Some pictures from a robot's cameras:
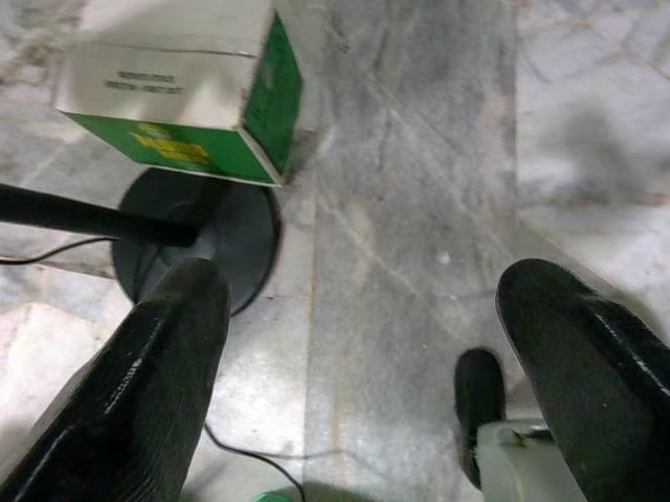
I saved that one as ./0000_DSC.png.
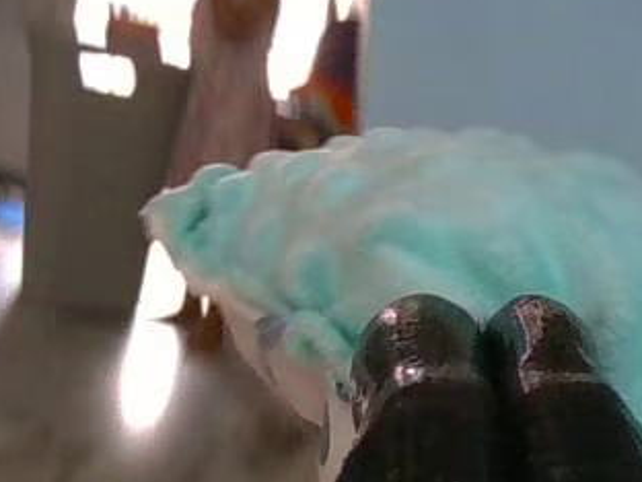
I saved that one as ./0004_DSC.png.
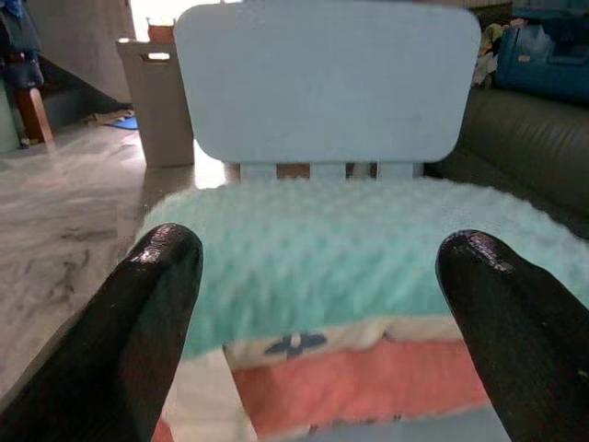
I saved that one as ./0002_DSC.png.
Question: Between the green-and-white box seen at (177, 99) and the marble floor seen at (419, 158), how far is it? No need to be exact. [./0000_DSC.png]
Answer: 38 cm

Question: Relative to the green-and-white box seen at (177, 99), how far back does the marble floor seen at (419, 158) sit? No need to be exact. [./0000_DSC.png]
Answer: 14 cm

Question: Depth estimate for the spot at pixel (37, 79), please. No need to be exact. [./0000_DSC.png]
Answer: 88 cm

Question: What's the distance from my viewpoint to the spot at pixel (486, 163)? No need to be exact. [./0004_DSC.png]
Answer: 17 cm

